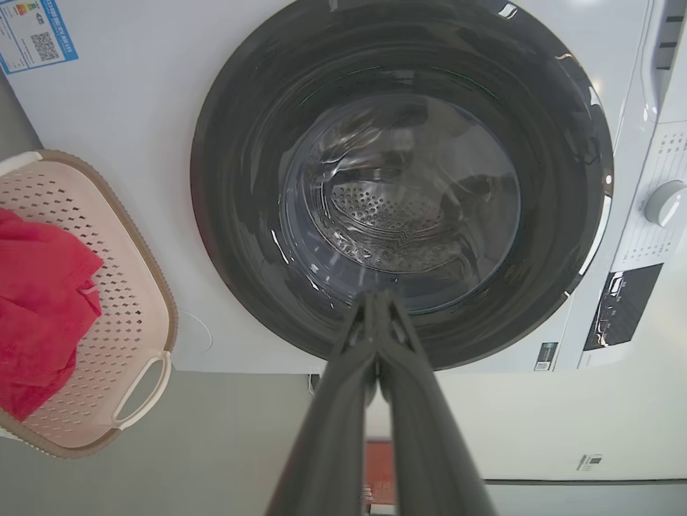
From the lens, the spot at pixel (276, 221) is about 45.0 centimeters away.
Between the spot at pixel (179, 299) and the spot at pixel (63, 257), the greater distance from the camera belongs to the spot at pixel (179, 299).
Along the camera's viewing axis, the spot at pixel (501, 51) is 29.3 centimeters out.
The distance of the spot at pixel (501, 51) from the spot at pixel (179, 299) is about 55.3 centimeters.
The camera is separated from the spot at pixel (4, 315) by 36.6 centimeters.
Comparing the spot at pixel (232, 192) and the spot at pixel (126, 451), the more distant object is the spot at pixel (126, 451).
